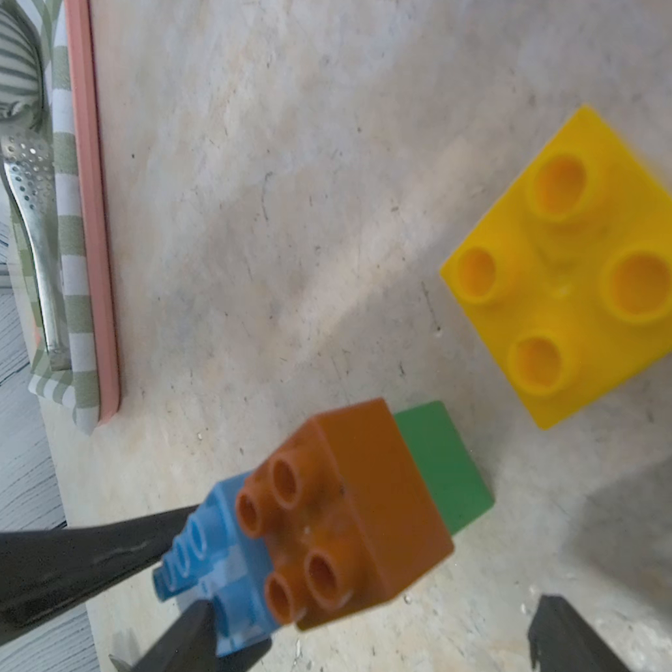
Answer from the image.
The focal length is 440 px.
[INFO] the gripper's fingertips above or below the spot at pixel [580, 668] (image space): above
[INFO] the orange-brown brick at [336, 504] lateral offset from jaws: left by 9 millimeters
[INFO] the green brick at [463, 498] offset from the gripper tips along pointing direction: 21 millimeters
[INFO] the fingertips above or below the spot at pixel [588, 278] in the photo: below
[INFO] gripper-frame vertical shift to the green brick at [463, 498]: up by 9 millimeters
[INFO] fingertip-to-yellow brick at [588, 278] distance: 76 millimeters
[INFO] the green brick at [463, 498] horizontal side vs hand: right
